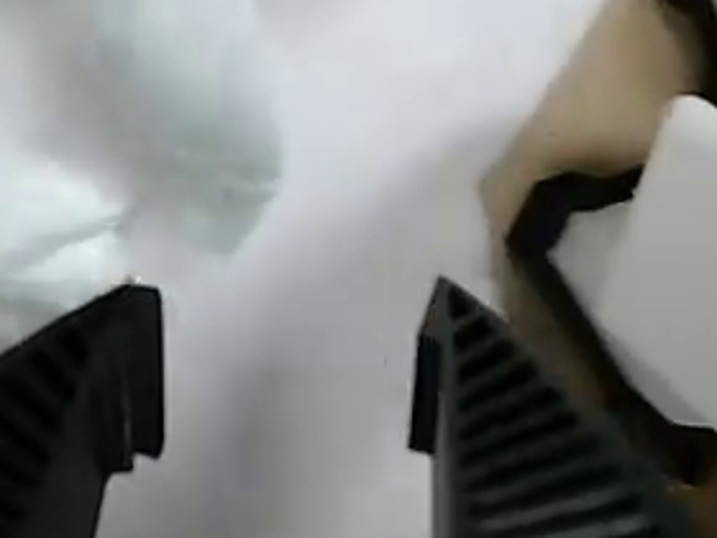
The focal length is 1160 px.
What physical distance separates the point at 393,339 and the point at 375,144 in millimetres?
44

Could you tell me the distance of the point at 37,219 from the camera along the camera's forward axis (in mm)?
160

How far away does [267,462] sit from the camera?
0.220 m

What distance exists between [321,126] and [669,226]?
5.5 centimetres

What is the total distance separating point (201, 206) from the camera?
17.5 centimetres

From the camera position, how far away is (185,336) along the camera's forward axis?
19.2 centimetres

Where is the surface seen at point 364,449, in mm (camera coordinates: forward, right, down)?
(232, 1, 35)

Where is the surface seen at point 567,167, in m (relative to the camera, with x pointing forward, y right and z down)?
(0.214, 0.037, -0.018)

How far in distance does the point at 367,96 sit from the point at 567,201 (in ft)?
0.140

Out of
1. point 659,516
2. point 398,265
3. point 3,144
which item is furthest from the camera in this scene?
point 398,265

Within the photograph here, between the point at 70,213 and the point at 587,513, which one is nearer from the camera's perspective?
the point at 587,513

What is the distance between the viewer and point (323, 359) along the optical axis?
8.34 inches

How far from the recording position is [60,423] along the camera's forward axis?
11.0 cm

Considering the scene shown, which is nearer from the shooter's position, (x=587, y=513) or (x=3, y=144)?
(x=587, y=513)

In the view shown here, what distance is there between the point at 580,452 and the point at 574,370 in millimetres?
138

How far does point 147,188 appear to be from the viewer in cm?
17.0

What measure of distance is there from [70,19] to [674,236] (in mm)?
99

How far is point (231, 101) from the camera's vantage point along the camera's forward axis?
0.493 ft

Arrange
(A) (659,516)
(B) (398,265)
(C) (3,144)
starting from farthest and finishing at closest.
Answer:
1. (B) (398,265)
2. (C) (3,144)
3. (A) (659,516)

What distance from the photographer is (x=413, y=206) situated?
0.660 ft

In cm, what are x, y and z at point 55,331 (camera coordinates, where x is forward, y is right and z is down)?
(12.1, -3.2, 0.7)

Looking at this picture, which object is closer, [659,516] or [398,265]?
[659,516]

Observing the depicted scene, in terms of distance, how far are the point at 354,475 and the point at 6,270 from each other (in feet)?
0.316
